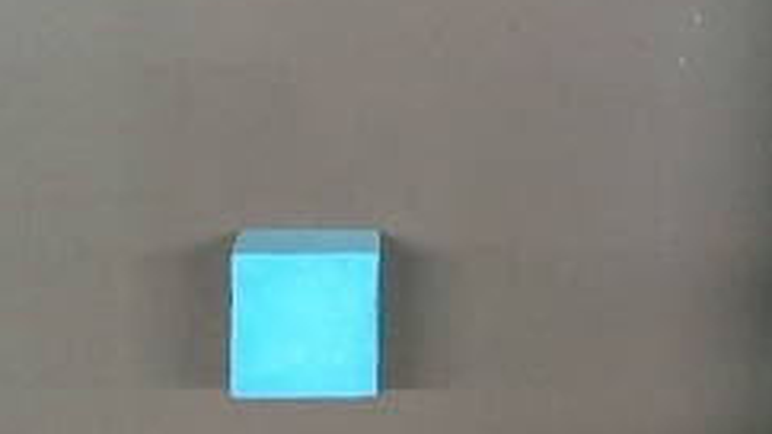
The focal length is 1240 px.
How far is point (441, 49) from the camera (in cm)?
53.7
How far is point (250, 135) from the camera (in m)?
0.540
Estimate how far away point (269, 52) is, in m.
0.533
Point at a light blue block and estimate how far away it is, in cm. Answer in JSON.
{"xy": [304, 285], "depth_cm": 49.7}
